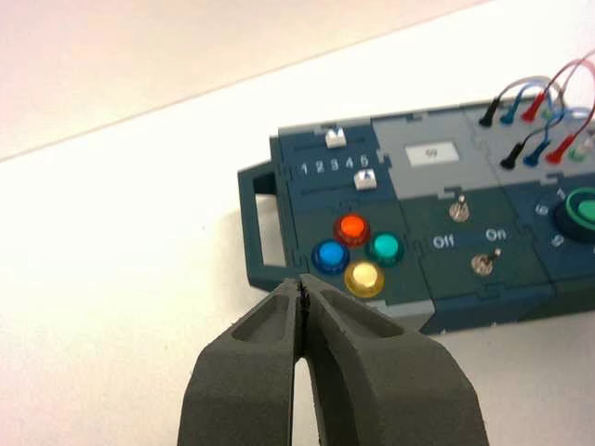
the surface at (x=5, y=427) z-depth = 35.7 centimeters
estimated depth of the desk near (x=65, y=280) = 43.4 centimeters
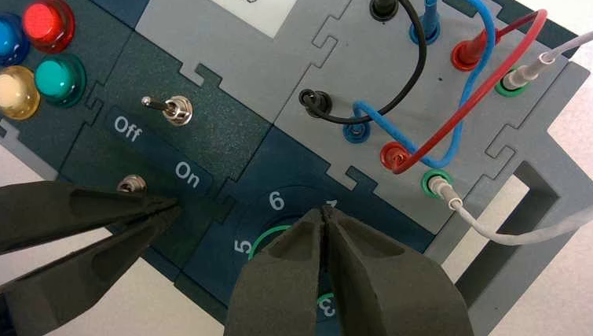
the tiny silver bottom switch near (x=131, y=182) z-depth = 19.2 centimeters
estimated depth of the surface at (x=51, y=95) = 19.6 centimeters
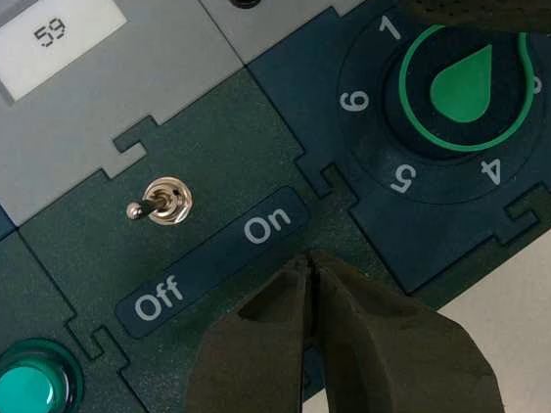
the white-lettered label strip near (x=208, y=259) z-depth = 15.0 centimeters
estimated depth of the green-ringed knob near (x=464, y=85) = 12.7 centimeters
